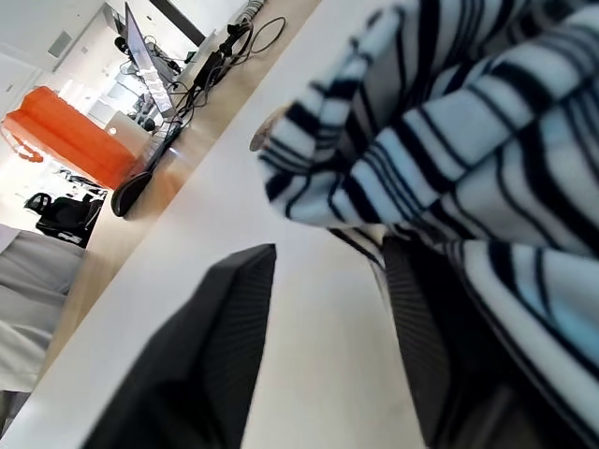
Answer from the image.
From the viewpoint of this photo, the cloth at pixel (x=468, y=141) is 2 in away.
Point (x=441, y=160) appears at a camera distance of 2 in.
In this image, the depth of point (x=348, y=135) is roughly 3 in.
Looking through the camera, point (x=550, y=313) is about 2 in away.
The range from the camera to point (x=459, y=22) is 2 in.
